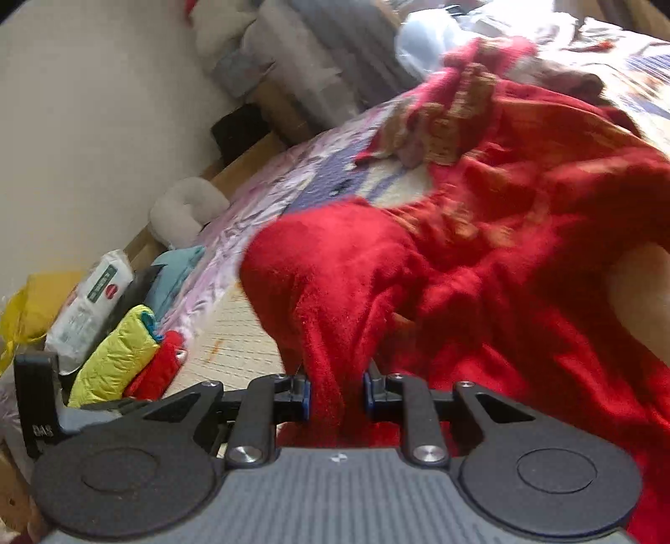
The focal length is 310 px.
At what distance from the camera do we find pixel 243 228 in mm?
908

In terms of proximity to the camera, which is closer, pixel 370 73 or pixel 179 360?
pixel 179 360

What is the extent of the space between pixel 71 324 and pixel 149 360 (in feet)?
1.770

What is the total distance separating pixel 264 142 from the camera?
5.592ft

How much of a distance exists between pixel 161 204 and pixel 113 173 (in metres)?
0.420

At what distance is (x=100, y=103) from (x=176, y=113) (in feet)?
1.623

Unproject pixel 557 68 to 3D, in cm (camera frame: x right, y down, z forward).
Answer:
(33.4, -33.6, 29.6)

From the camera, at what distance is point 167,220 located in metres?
1.176

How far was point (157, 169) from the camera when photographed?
1.372 m

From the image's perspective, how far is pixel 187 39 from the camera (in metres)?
1.475

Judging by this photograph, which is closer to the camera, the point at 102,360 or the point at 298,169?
the point at 102,360

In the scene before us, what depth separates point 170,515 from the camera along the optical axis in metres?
0.035

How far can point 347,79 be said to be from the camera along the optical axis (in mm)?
1443

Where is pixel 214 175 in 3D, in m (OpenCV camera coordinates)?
(-0.674, -0.622, 1.534)

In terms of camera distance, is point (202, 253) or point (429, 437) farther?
point (202, 253)

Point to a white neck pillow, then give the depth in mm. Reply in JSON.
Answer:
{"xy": [184, 209], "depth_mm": 1252}

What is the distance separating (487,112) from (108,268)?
1.077 metres

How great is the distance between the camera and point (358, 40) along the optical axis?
129.3 cm

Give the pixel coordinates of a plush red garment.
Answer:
[460, 272]
